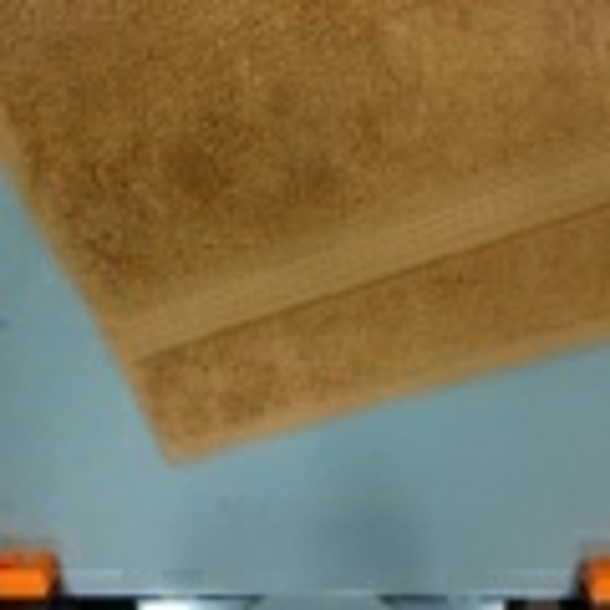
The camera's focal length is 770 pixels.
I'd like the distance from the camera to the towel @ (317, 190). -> 30.4 centimetres.
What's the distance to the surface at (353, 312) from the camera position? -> 32.7 centimetres.
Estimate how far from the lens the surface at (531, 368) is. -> 34.0 centimetres.
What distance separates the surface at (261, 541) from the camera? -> 38.2 centimetres.
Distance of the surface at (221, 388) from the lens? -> 34.3 centimetres.
